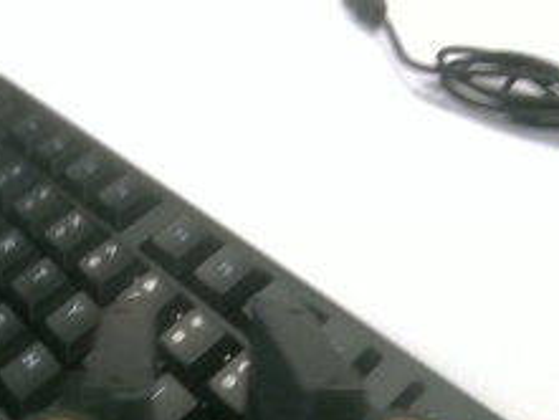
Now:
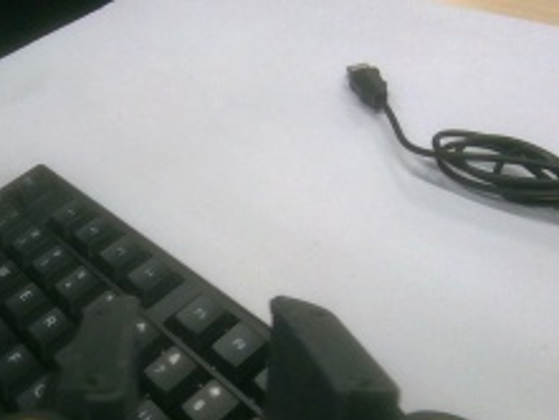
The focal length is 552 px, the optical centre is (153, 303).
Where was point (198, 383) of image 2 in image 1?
[177, 313]
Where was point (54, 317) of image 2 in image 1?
[12, 239]
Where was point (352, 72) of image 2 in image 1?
out of view
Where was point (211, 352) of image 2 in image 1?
[192, 278]
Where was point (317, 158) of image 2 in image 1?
[308, 76]
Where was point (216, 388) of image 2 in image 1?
[198, 318]
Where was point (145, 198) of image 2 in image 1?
[117, 117]
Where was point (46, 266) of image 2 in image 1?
[4, 185]
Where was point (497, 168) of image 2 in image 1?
[506, 84]
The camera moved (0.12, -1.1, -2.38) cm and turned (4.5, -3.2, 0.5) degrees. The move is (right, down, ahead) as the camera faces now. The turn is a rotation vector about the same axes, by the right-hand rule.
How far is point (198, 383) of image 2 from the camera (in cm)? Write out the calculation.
Same point in image 1: (177, 313)
Lens distortion: small
Without the rotation = (177, 313) rotated by (-4.5, 3.2, -0.5) degrees = (208, 356)
Shift in y = 356 - 383 = -27 px
Pixels from centre = 356 - 303 = 53 px
Depth = (focal length * move down - pixels from centre * move ahead) / shift = (552 * (-1.1) - 53 * (-2.38)) / (-27) = (-607.2 - (-126.14)) / (-27) = -481.06 / (-27) = 17.8 cm
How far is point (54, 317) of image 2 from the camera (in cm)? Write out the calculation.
Same point in image 1: (12, 239)
Lens distortion: small
Without the rotation = (12, 239) rotated by (-4.5, 3.2, -0.5) degrees = (45, 284)
Shift in y = 284 - 317 = -33 px
Pixels from centre = 284 - 303 = -19 px
Depth = (focal length * move down - pixels from centre * move ahead) / shift = (552 * (-1.1) - (-19) * (-2.38)) / (-33) = (-607.2 - 45.22) / (-33) = -652.42 / (-33) = 19.8 cm
